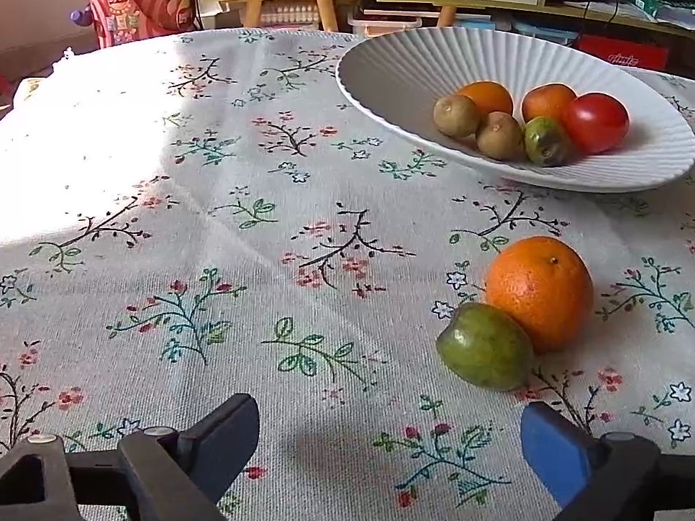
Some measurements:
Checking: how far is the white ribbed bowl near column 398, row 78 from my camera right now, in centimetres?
Estimated at 31.3 centimetres.
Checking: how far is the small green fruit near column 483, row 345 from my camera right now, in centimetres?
Estimated at 17.1 centimetres.
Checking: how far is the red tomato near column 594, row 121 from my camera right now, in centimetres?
Estimated at 27.2 centimetres.
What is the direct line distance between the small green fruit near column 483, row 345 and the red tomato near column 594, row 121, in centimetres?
The distance is about 17.0 centimetres.
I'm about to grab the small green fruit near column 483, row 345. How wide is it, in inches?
roughly 1.3 inches
